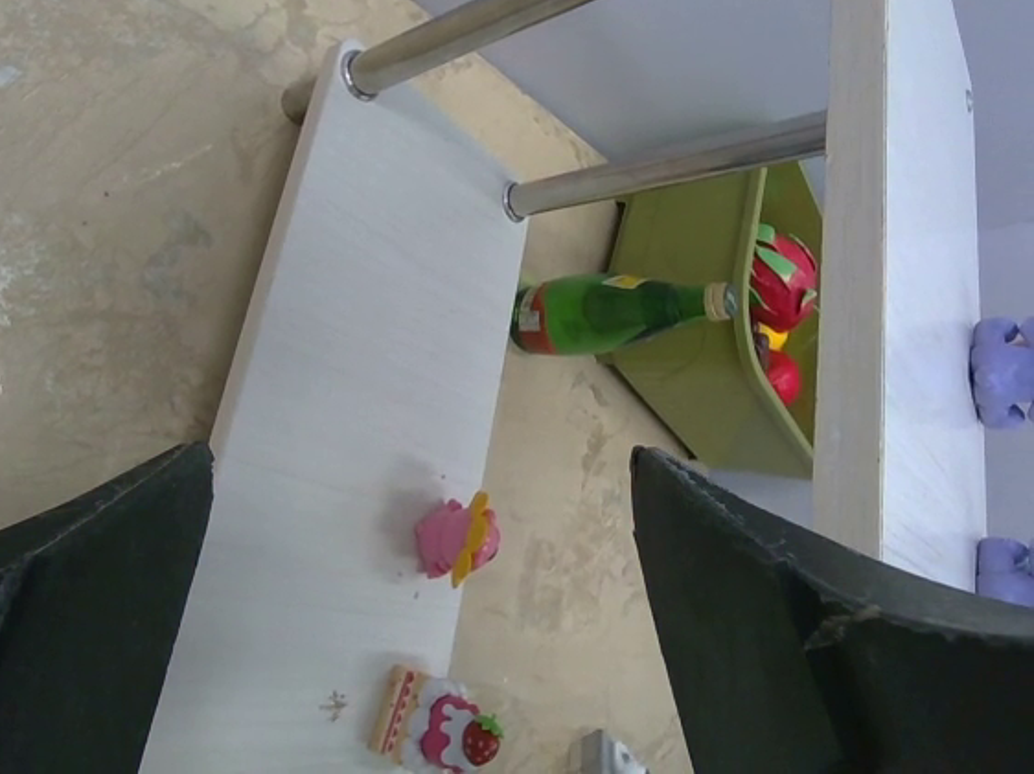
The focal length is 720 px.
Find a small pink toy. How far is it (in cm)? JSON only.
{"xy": [459, 535], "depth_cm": 41.6}
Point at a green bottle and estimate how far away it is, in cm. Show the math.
Position in the image: (582, 313)
Edge pixels: (624, 276), (624, 344)
Span in pixels = 344 − 276 = 68 px
Actual span ≈ 5.5 cm
Depth = focal length × actual span ÷ span in pixels = 720 × 5.5 ÷ 68 = 58.2 cm
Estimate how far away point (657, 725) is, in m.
0.790
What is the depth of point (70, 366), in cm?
36.0
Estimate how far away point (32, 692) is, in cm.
8.4
